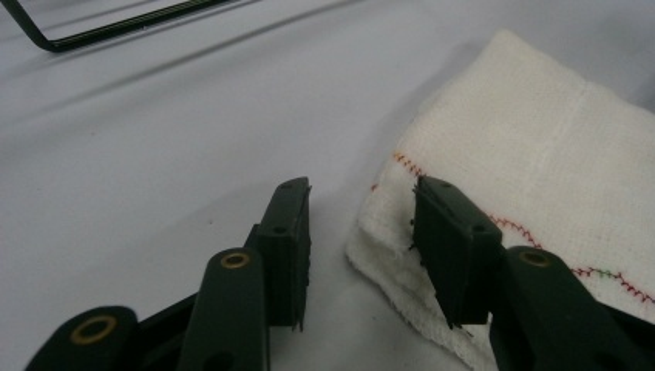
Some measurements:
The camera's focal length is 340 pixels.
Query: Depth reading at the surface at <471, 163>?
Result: ~118 millimeters
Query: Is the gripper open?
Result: Yes, its two jaws are apart.
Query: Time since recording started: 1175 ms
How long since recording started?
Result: 1175 ms
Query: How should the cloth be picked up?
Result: Pinch a folded edge between the jaws and lift it gently.
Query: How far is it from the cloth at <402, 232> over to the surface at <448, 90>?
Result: ~68 millimeters
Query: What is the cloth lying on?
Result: A pale, flat surface
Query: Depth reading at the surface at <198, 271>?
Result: ~102 millimeters
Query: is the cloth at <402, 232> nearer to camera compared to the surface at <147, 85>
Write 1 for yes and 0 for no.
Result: 1
